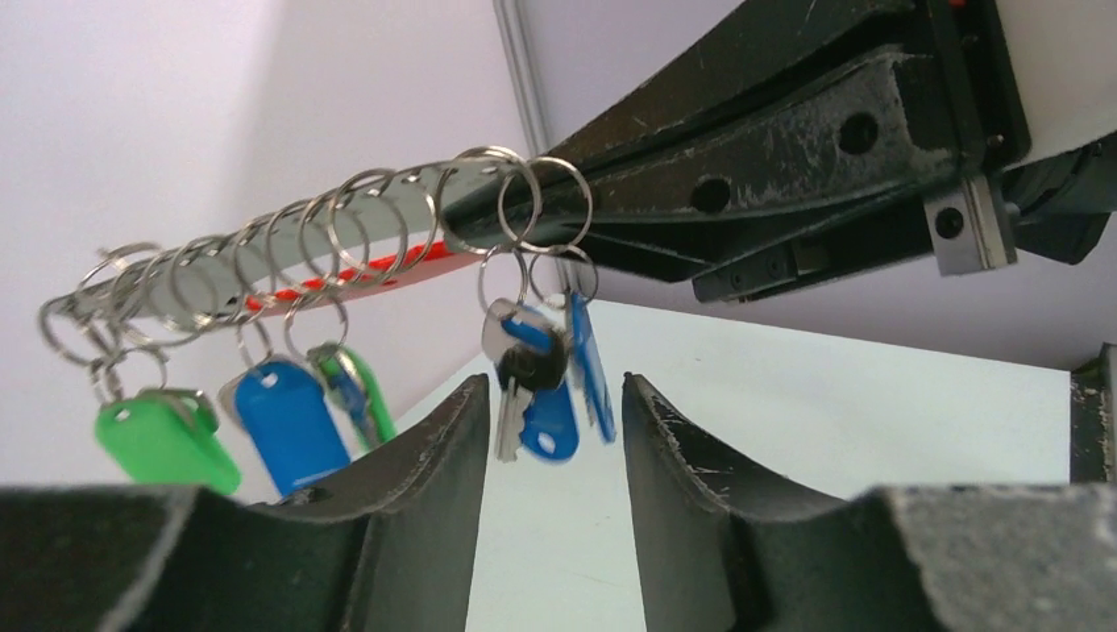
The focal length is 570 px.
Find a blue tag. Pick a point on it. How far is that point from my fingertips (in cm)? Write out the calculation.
Where the fingertips would meet: pixel (556, 389), depth ≈ 14.9 cm
Blue tag: pixel (277, 398), depth ≈ 15.2 cm
Forward = object depth - fingertip depth = 15.2 - 14.9 = 0.3 cm
Right of the fingertips ≈ -7.5 cm
Down from the fingertips ≈ 0.3 cm
Distance = √(forward² + right² + down²) = √(0.3² + (-7.5)² + 0.3²) = 7.5 cm
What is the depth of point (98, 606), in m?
0.031
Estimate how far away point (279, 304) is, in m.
0.152
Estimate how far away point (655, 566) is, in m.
0.095
